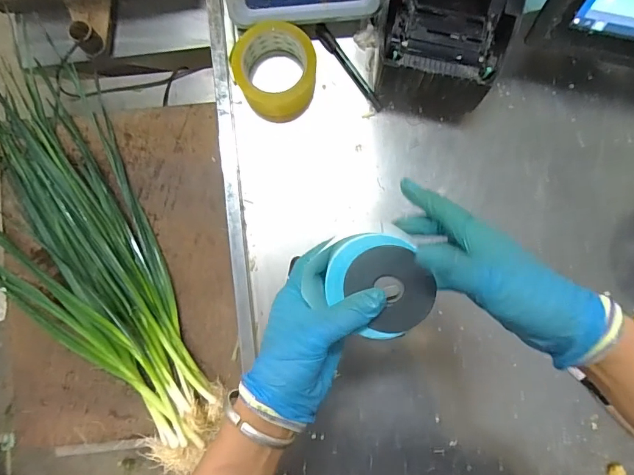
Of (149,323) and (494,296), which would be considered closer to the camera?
(494,296)

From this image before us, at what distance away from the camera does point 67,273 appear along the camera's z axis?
0.744m

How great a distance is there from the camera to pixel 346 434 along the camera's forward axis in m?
0.540

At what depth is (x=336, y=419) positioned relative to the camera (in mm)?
540

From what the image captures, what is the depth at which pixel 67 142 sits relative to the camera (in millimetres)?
758

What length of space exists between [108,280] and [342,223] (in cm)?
44.5

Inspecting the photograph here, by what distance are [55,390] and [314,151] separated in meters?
0.629

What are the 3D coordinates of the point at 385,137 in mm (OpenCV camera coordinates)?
(93, -135, 572)

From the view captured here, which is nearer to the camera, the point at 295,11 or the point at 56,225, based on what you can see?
the point at 295,11

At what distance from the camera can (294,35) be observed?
525mm

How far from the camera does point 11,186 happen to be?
2.457ft

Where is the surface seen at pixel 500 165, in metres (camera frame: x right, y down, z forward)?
(0.247, -0.096, 0.568)

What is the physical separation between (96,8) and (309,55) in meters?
0.551

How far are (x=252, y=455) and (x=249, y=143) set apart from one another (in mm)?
383

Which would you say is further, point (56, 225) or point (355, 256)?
point (56, 225)

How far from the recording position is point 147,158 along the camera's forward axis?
0.775 m

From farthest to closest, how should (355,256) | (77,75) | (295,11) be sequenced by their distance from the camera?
(77,75) → (295,11) → (355,256)

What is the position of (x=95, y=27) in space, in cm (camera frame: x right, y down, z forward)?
(-43.2, -41.1, 82.6)

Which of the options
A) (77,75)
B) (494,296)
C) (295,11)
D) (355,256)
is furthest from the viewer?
(77,75)

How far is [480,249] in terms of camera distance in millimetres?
311

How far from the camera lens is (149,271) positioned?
0.738m

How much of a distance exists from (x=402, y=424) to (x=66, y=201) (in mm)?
657

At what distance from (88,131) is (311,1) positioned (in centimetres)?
48.6
